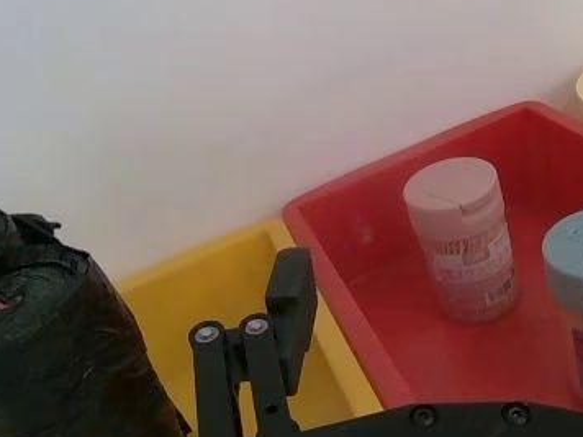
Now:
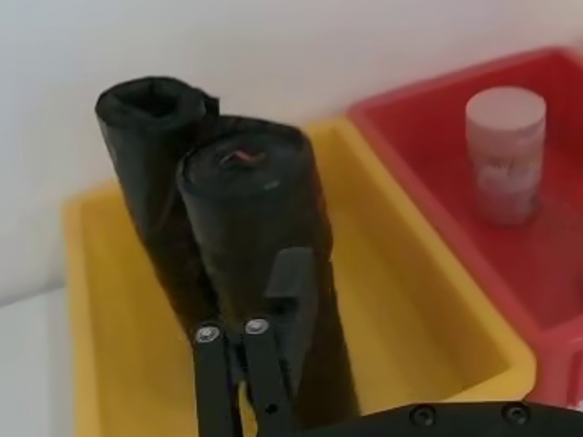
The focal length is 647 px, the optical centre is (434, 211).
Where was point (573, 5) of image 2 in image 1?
[535, 55]
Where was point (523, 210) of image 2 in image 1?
[493, 302]
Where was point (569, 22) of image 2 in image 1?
[533, 74]
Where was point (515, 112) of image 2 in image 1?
[460, 186]
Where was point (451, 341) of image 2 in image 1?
out of view
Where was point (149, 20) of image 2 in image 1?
[14, 142]
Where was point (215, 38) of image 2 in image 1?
[99, 151]
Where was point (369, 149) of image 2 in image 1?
hidden
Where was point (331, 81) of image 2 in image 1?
[252, 179]
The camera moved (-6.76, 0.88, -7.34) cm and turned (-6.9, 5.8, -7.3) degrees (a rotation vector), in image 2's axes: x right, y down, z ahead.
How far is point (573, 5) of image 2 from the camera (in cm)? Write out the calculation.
Same point in image 1: (535, 55)
Lens distortion: small
Corrected for the turn = (535, 55) rotated by (6.9, -5.8, 7.3) degrees = (496, -17)
Shift in x = 496 - 573 = -77 px
Pixels from centre = 496 - 434 = 62 px
Depth = (focal length × move right - pixels from centre × move ahead) / shift = (647 × (-6.76) - 62 × (-7.34)) / (-77) = (-4373.72 - (-455.08)) / (-77) = -3918.64 / (-77) = 50.9 cm
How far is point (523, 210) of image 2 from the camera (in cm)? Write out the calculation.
Same point in image 1: (493, 302)
Lens distortion: small
Corrected for the turn = (493, 302) rotated by (6.9, -5.8, 7.3) degrees = (420, 226)
Shift in x = 420 - 523 = -103 px
Pixels from centre = 420 - 434 = -14 px
Depth = (focal length × move right - pixels from centre × move ahead) / shift = (647 × (-6.76) - (-14) × (-7.34)) / (-103) = (-4373.72 - 102.76) / (-103) = -4476.48 / (-103) = 43.5 cm
